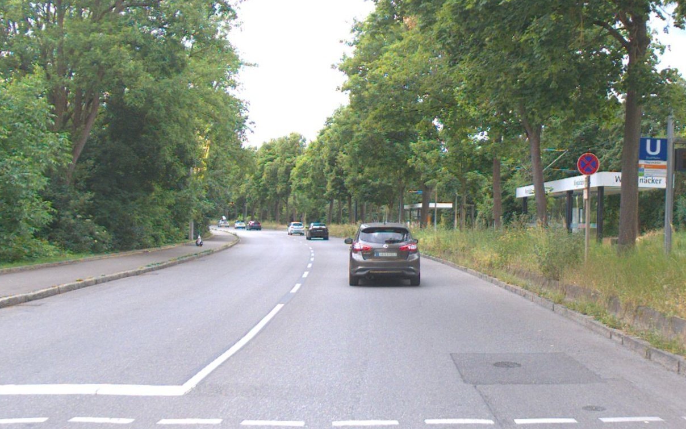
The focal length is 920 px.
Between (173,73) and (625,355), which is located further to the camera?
(173,73)

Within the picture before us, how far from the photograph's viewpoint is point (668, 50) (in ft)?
79.2

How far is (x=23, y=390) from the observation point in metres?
9.14

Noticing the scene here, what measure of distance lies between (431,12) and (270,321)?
6.34m

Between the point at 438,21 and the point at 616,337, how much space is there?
34.0 feet

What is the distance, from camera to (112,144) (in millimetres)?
38048

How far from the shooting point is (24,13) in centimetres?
3390

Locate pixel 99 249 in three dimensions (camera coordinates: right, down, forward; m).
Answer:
(-9.50, 1.31, 36.86)

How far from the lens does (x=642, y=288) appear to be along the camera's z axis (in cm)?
1313

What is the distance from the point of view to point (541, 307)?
675 inches

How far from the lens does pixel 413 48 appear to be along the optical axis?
32597 mm

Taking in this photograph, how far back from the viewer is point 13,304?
17.7 m

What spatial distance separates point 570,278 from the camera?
1782cm

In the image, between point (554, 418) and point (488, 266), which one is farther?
point (488, 266)

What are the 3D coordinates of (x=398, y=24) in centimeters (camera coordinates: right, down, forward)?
(110, -357, 1802)

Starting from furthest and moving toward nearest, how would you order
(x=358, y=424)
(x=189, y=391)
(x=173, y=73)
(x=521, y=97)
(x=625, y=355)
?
(x=173, y=73), (x=521, y=97), (x=625, y=355), (x=189, y=391), (x=358, y=424)

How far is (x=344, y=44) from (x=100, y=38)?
77.7 feet

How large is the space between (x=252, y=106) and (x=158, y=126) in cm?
3822

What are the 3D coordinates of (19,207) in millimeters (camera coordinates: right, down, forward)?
(-9615, -203, 28265)

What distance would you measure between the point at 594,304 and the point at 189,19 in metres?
27.8

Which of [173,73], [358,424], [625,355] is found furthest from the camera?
[173,73]

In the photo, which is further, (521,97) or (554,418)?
(521,97)

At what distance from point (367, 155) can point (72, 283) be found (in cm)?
3342
